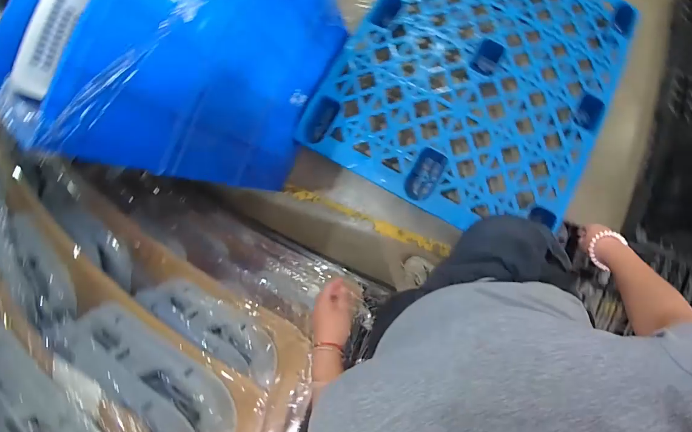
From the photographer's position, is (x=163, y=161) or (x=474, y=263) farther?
(x=163, y=161)

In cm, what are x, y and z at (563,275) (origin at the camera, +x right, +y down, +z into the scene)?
(30.7, 9.4, 46.9)

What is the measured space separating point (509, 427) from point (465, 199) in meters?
1.117

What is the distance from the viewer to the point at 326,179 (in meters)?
1.443

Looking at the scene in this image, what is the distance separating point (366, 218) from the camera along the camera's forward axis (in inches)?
55.30

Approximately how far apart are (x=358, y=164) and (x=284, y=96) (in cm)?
35.1

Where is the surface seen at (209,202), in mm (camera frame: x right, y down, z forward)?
(-550, -44, 1433)

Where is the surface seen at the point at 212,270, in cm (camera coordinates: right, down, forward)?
(-31.8, 13.1, 84.2)

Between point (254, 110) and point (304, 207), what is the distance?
0.510 metres

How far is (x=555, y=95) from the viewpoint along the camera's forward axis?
111.8cm

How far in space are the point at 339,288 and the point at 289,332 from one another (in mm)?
196

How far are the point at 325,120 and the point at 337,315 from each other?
1012mm

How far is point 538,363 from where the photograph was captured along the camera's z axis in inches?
7.67

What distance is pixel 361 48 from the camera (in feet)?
4.191

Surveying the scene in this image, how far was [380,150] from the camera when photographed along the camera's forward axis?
1277 millimetres

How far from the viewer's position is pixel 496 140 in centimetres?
119.2

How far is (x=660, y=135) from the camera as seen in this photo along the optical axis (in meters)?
1.010

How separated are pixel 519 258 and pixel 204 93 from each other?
721 millimetres

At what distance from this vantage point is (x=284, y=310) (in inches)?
34.48

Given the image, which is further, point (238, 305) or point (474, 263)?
point (238, 305)
